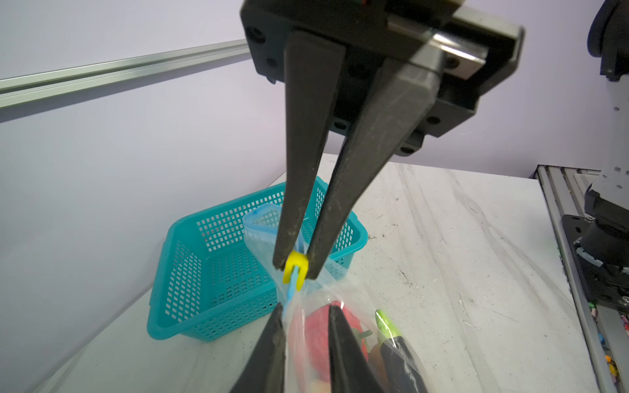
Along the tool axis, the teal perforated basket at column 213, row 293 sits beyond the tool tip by 259 millimeters.
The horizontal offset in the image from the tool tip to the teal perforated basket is 191 millimeters to the left.
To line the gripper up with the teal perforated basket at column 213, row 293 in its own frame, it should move 191 millimeters to the left and 287 millimeters down.
